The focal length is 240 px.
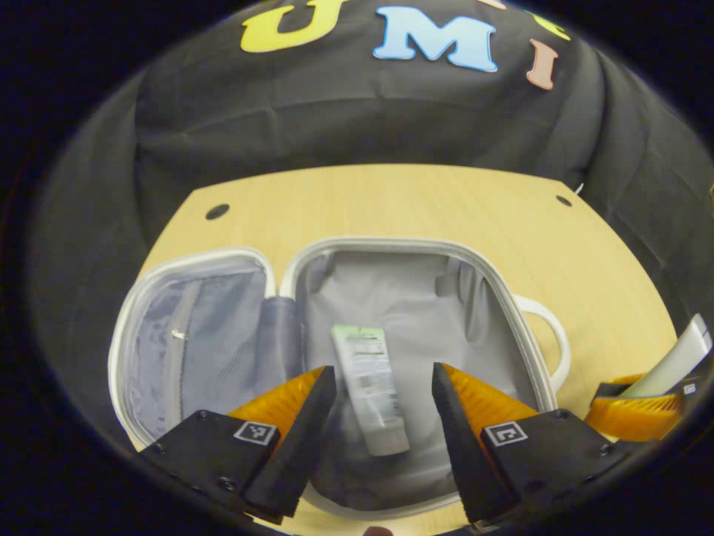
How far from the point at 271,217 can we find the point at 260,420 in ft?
1.448

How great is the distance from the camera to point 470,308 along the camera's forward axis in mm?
262

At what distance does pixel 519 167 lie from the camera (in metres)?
0.760

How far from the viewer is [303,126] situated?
2.163 feet

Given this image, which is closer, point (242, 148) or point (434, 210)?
point (434, 210)

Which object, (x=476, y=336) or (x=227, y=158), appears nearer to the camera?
(x=476, y=336)

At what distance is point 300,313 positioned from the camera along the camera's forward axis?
244mm

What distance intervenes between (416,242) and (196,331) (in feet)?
0.990

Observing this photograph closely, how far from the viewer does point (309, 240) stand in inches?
15.80

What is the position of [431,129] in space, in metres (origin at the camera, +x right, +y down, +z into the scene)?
(0.240, -0.557, 0.673)

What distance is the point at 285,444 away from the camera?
63 mm

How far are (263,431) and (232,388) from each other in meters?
0.180

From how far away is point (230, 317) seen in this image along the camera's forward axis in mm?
255

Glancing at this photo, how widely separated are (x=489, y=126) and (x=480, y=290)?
2.662 ft

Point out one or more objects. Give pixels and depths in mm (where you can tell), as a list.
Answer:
- green-capped tube (370, 387)
- open suitcase (504, 298): 221 mm

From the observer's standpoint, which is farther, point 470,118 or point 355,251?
point 470,118

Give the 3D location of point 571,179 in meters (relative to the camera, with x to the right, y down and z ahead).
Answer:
(1.056, -0.530, 0.748)

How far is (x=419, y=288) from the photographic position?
0.983 ft
